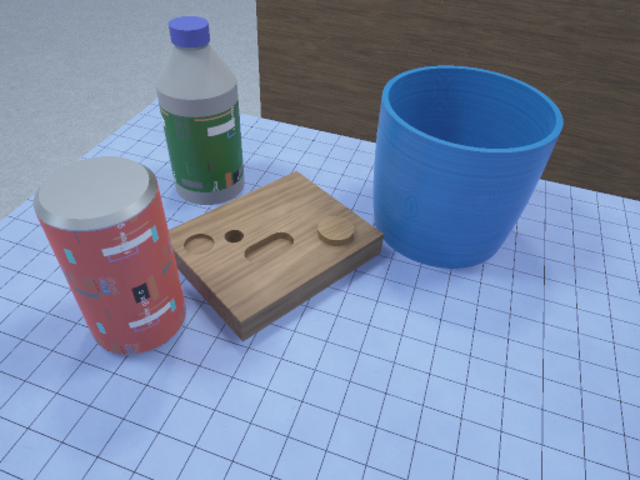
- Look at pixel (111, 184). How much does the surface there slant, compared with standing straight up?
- 90°.
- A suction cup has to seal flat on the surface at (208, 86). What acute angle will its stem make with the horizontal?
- 34°.
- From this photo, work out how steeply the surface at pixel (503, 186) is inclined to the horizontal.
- 89°.
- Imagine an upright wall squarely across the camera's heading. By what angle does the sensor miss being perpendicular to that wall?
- 47°.
